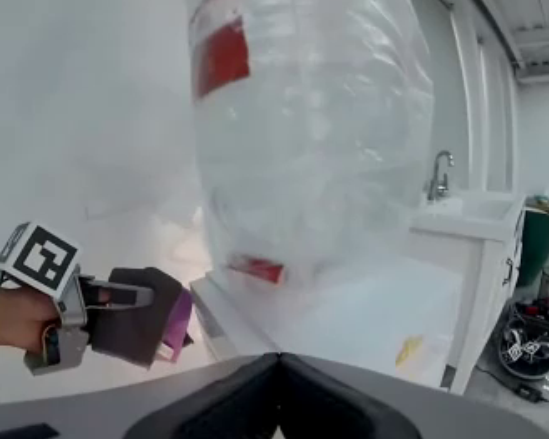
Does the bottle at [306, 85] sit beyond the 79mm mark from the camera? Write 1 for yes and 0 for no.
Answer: 1
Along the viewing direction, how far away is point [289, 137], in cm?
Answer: 18.7cm.
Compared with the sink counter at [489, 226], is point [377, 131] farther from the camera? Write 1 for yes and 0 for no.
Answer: 0
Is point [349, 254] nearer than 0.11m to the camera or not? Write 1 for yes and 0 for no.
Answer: 0
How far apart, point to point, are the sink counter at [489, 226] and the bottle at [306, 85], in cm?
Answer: 76.4cm.
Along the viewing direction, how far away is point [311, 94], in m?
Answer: 0.181m.
